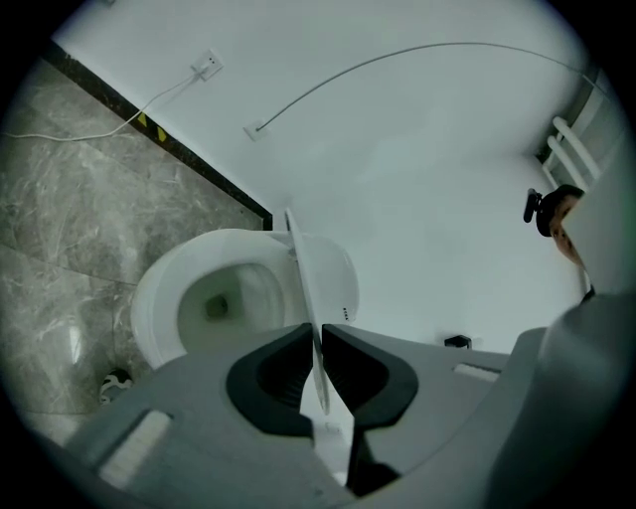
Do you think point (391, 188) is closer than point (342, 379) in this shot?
No

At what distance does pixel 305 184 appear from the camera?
93.5 cm

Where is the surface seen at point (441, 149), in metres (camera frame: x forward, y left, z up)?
(0.701, -0.806, 0.681)

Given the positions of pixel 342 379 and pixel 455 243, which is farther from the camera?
pixel 455 243

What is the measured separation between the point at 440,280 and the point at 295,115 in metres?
1.057

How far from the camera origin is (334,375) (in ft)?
0.284

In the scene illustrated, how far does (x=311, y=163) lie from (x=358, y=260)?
0.623 metres

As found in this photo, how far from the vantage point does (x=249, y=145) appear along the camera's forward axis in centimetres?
60.3

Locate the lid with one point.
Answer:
(307, 286)

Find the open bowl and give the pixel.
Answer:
(215, 297)

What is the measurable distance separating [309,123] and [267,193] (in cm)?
52.9

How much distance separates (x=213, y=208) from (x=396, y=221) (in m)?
1.044

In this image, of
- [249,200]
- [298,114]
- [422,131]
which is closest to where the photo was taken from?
[298,114]

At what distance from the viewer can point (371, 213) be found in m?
0.875

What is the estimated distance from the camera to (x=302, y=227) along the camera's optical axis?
3.431ft

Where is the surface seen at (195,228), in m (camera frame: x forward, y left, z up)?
(0.593, 0.591, 0.119)

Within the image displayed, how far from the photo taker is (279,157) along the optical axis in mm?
709

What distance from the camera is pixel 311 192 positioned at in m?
1.015

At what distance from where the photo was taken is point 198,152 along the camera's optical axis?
0.533 metres
